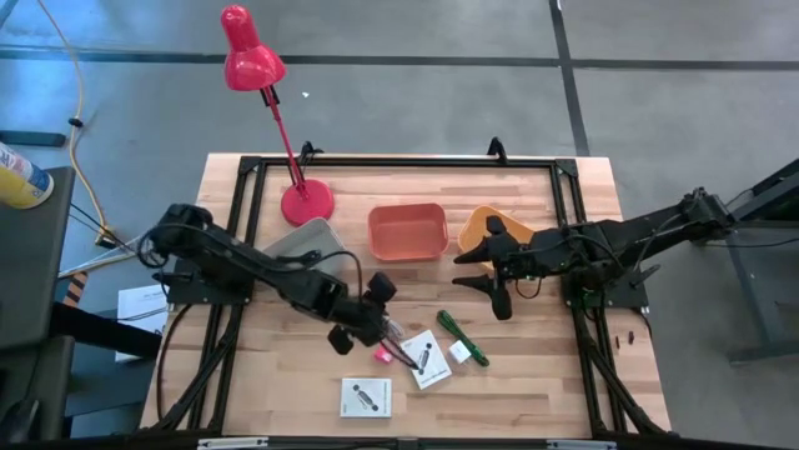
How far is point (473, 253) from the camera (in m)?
0.74
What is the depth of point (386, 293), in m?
0.83
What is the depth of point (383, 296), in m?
0.83
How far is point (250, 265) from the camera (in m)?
0.67
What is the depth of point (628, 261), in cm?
84.9
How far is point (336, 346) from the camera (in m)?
0.84
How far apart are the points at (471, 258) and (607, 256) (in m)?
0.23
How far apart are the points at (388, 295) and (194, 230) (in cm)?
38.7
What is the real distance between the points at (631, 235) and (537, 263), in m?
0.16
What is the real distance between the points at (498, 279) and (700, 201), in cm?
36.1
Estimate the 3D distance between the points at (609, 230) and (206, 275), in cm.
81.4
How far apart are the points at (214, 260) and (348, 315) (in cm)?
33.5
